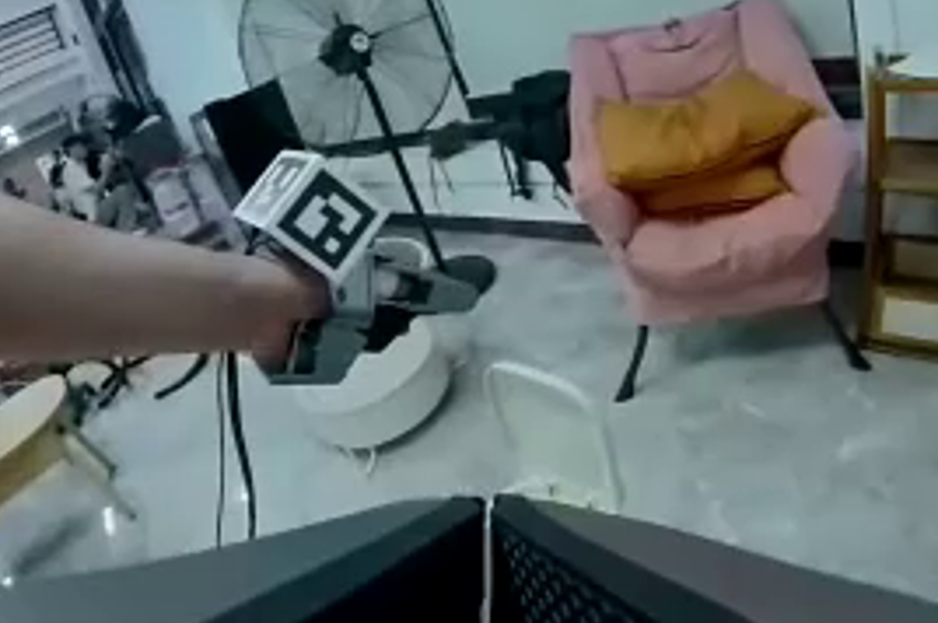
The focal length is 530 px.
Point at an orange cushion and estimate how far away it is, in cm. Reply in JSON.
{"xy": [729, 124], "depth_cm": 111.4}
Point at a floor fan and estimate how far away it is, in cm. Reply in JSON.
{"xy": [341, 22], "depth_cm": 171.1}
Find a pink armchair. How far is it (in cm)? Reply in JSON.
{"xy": [761, 260], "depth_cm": 105.2}
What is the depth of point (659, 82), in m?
1.419
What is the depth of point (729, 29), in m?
1.368
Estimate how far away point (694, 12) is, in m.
1.575
